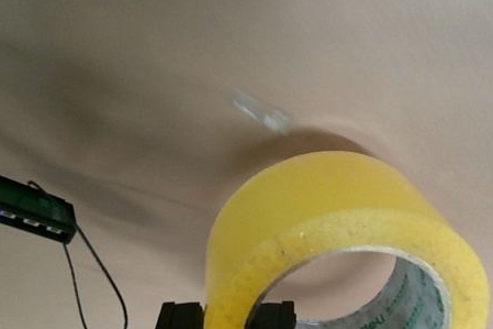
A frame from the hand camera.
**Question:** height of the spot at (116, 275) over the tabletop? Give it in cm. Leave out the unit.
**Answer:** 0.0

